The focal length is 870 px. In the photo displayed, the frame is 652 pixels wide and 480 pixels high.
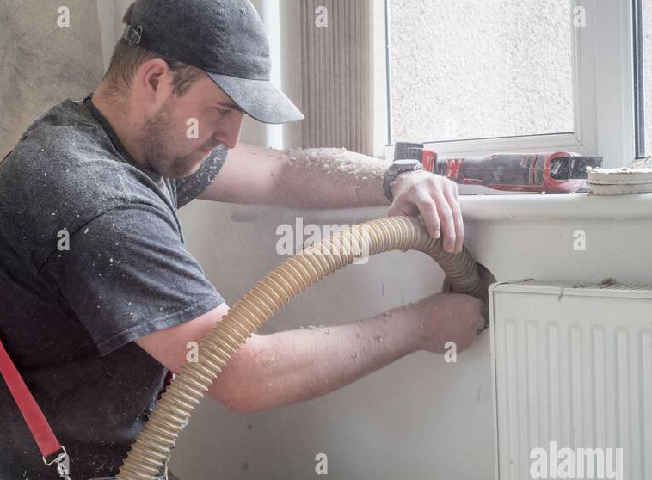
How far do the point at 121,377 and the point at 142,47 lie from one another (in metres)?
0.50

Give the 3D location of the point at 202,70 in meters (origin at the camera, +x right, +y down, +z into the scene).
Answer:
(-0.18, -0.25, 1.29)

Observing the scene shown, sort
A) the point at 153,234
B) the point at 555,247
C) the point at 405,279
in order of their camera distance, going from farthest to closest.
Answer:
the point at 405,279
the point at 555,247
the point at 153,234

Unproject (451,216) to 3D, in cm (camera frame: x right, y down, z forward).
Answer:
(19, -4, 133)

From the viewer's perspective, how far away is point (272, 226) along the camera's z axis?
5.91 ft

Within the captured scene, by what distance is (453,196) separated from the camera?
1.37 metres

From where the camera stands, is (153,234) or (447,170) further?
(447,170)

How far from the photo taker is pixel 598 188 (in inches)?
50.7

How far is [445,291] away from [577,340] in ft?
1.07

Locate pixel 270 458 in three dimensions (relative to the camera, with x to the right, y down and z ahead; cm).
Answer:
(-12, 48, 188)

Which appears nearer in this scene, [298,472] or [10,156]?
[10,156]

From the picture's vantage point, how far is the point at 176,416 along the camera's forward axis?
1.04m

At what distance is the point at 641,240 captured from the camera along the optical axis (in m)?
1.27

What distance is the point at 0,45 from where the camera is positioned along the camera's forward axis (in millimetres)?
1891

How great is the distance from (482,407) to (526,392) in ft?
0.73

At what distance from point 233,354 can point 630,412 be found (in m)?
0.55

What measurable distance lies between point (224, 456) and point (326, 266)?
3.12 ft

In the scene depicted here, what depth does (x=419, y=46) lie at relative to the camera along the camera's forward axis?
5.90ft

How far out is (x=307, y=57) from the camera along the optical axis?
1.78m

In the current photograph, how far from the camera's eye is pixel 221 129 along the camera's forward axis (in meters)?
1.34

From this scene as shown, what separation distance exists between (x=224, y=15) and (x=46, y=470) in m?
0.72

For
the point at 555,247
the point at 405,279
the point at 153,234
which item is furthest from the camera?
the point at 405,279

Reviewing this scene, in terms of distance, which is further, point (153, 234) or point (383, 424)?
point (383, 424)
